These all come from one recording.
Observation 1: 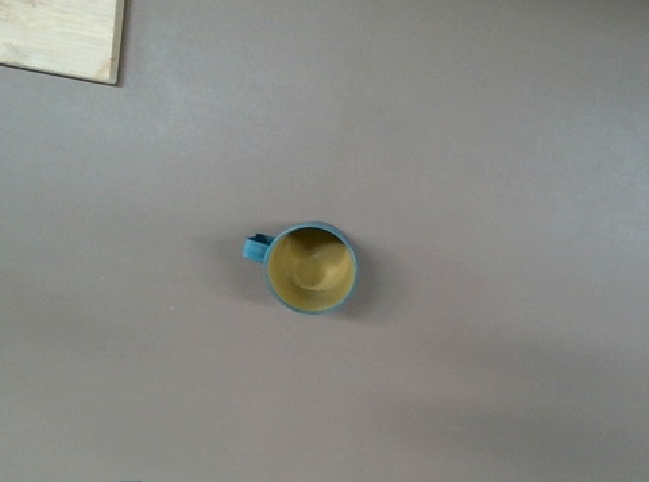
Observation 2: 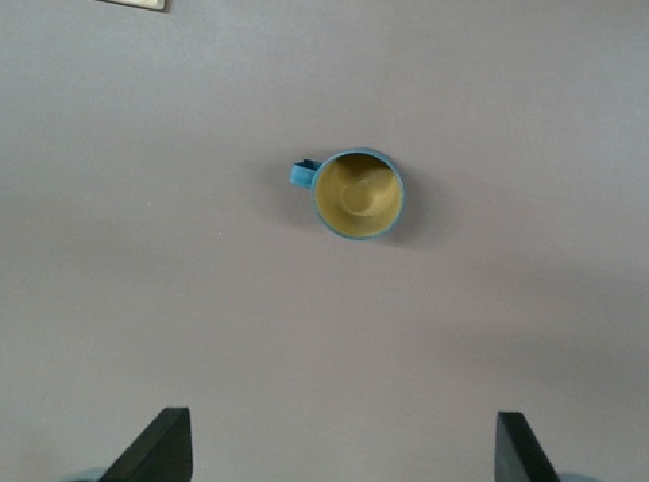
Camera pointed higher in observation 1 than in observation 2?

yes

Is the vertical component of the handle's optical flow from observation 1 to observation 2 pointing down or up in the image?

up

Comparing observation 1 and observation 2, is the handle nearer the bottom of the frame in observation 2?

no

